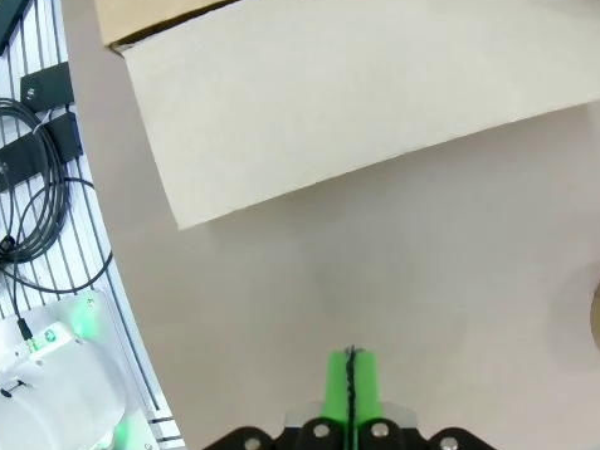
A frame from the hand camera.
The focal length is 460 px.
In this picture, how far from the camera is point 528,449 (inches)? 14.4 inches.
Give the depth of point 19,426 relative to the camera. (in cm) 34.6 centimetres.
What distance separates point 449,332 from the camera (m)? 0.365 metres.
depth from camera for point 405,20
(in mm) 252 millimetres.
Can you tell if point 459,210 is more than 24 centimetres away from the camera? Yes.
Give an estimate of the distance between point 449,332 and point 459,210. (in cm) 10.6 centimetres.
